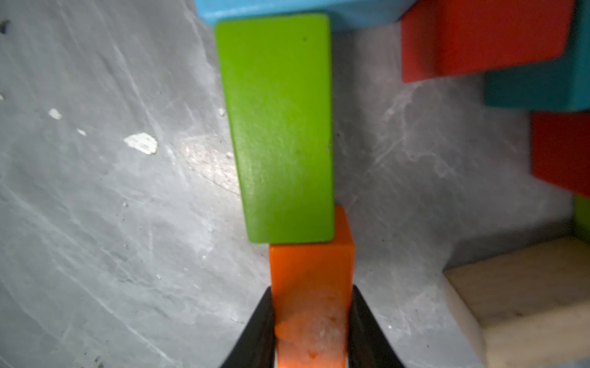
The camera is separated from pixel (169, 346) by 13.8 cm.
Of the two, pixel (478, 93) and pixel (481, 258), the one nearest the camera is pixel (478, 93).
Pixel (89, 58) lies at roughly 8.4 cm from the camera.
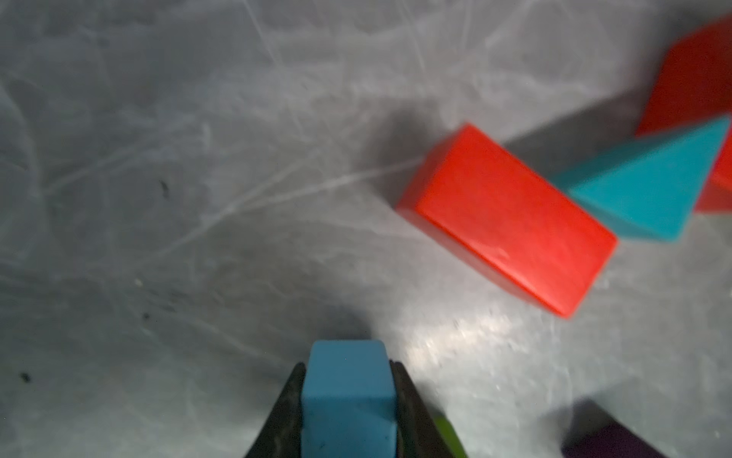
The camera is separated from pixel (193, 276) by 10.3 cm.
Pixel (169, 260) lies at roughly 10.2 cm from the camera.
